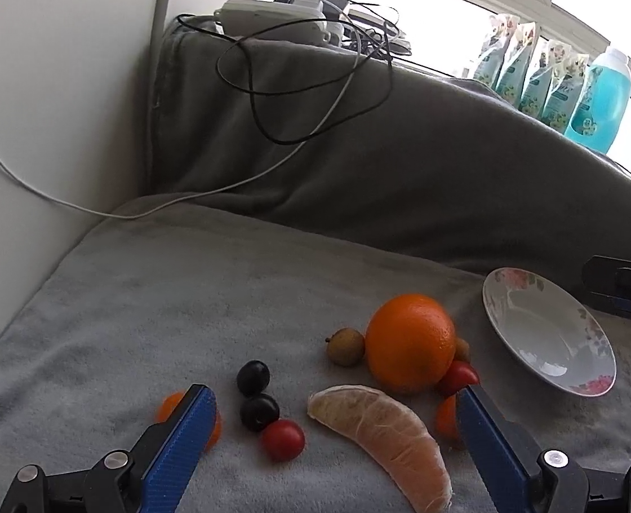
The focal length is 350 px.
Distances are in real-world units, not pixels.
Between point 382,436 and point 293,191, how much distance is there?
286mm

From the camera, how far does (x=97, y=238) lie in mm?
295

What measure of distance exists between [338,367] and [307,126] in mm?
243

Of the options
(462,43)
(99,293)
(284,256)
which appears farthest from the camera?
(462,43)

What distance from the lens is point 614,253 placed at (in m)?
0.358

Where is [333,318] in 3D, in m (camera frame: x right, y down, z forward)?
(0.014, 0.050, 0.278)

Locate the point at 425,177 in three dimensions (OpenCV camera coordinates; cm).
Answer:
(11.9, -8.8, 36.2)

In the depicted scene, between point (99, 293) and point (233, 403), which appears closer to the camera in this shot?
point (233, 403)

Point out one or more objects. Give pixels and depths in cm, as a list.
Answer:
- grey towel (118, 326): 22.6 cm
- peeled pomelo segment (389, 444): 18.3 cm
- big orange (411, 343): 20.6 cm
- brown longan (345, 346): 23.7 cm
- empty floral bowl (549, 337): 30.6 cm

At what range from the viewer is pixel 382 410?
0.194 m

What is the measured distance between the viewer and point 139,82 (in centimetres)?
32.1

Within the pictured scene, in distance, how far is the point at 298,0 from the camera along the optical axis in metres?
0.338

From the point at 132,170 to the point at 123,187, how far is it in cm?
2.5

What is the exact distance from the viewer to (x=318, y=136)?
14.00 inches

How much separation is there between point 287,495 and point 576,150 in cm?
44.3

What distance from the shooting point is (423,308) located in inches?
8.71

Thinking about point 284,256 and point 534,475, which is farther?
point 284,256

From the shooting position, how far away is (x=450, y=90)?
31.1 centimetres
